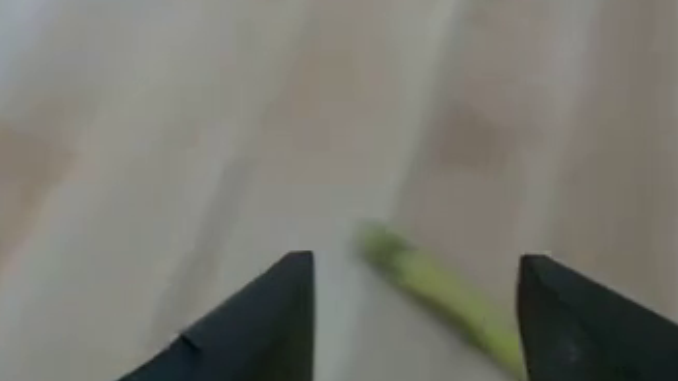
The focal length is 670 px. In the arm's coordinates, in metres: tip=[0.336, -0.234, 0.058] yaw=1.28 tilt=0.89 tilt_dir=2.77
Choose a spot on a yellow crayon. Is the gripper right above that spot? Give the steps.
Yellow crayon: at (440, 305)
Spot straight below the gripper: (376, 373)
Offset right in the picture: about 0.017 m
Offset up in the picture: about 0.018 m
Picture right, in the arm's axes = (cos(yaw), sin(yaw)) = (cos(1.28), sin(1.28)) = (0.287, 0.958)
Picture up, in the arm's axes = (-sin(yaw), cos(yaw)) = (-0.958, 0.287)
Move = offset right * picture right + offset up * picture up = 0.017 * (0.287, 0.958) + 0.018 * (-0.958, 0.287) = (-0.012, 0.021) m
Target = tip + move = (0.336, -0.234) + (-0.012, 0.021) = (0.324, -0.213) m
Distance to move = sqrt((-0.012)^2 + 0.021^2) = 0.024 m
Lined up (within 0.02 m)? 0.024 >= 0.02, so no
